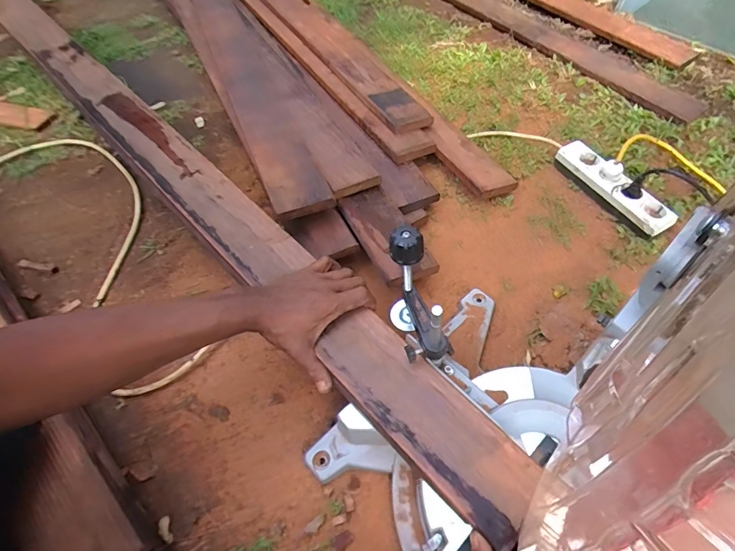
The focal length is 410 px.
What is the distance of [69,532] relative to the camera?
0.47 metres

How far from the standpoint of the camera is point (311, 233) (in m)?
0.67

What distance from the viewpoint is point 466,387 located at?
48.0 centimetres

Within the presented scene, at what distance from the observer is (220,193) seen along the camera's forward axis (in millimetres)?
671

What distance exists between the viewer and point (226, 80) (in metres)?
0.89

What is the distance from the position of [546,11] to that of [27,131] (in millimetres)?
1351

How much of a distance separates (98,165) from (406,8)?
3.079 ft

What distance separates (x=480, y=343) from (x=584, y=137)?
21.77 inches

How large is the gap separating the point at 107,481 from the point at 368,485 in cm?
29.1

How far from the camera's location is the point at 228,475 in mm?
537

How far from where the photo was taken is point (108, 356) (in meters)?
0.40

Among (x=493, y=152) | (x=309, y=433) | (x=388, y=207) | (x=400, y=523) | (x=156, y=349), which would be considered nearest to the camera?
(x=156, y=349)

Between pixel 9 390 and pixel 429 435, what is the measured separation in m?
0.36

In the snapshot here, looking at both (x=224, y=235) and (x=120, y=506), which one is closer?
(x=120, y=506)

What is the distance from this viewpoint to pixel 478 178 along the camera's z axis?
0.74m

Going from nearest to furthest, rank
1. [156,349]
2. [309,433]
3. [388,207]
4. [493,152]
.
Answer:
1. [156,349]
2. [309,433]
3. [388,207]
4. [493,152]

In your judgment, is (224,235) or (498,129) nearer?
(224,235)

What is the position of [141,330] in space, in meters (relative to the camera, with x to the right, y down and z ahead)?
(-0.208, 0.052, 0.412)

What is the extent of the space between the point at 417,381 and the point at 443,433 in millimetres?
63

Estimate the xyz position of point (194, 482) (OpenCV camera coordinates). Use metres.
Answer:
(-0.209, 0.254, 0.535)

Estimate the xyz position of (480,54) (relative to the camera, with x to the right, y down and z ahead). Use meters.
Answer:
(0.294, -0.569, 1.040)

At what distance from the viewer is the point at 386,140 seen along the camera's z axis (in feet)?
2.60
